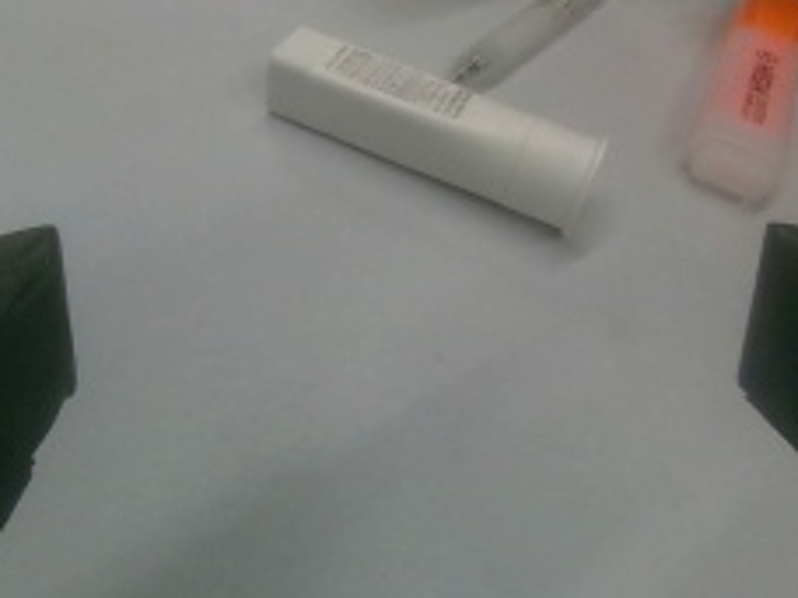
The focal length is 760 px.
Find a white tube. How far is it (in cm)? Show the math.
Location: (376, 103)
Endpoints: (270, 61), (585, 187)
Span in pixels = √((585 − 270)² + (187 − 61)²) = 339 px
Actual span ≈ 8.6 cm
Distance from the camera = focal length × actual span ÷ span in pixels = 760 × 8.6 ÷ 339 = 19.3 cm
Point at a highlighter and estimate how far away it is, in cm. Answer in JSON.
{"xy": [743, 131], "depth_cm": 21.5}
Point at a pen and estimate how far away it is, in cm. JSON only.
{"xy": [530, 29], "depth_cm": 26.1}
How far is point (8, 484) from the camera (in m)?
0.08
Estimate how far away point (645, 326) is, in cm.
18.0
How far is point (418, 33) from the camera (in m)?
0.25
